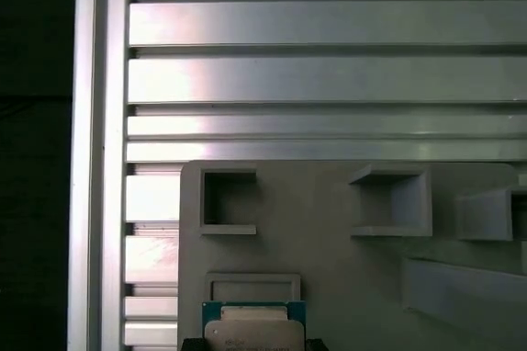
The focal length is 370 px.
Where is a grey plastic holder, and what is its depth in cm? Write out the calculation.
Pixel: (494, 214)
Edge pixels: (492, 190), (492, 240)
Size in the image = 240 − 190 = 50 px
Actual size ≈ 2.7 cm
Distance from the camera = focal length × actual size / size in the image = 370 × 2.7 / 50 = 20.0 cm
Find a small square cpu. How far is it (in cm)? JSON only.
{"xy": [255, 340], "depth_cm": 15.1}
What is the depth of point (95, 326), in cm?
23.9
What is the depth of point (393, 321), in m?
0.23
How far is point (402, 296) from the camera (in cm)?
22.7
